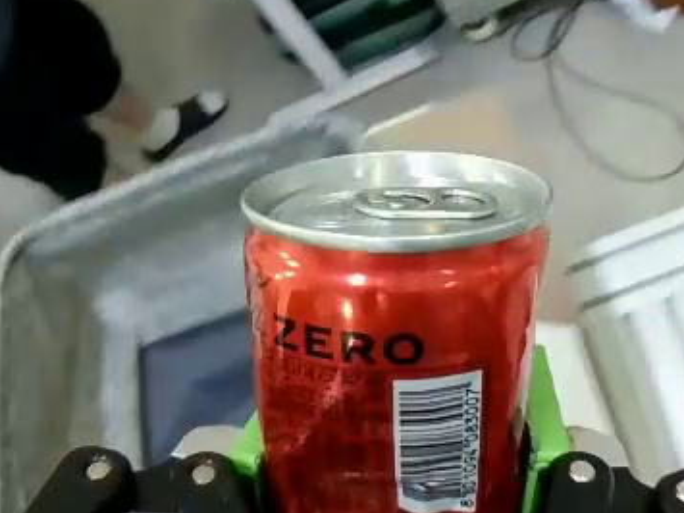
Q1. Guess how far the surface at [85, 203] is from the lens. Use centimeters.
A1. 43.1 cm

Q2. Guess how far the surface at [442, 247] is from the lens. Use centimeters.
A2. 10.1 cm

Q3. Guess how far the surface at [295, 251] is from the lens. Use centimeters.
A3. 10.5 cm

Q4. Guess how far the surface at [428, 346] is from the lens. Use centimeters.
A4. 10.4 cm

Q5. Guess how far the surface at [78, 510] is from the lens. Use centimeters.
A5. 10.0 cm

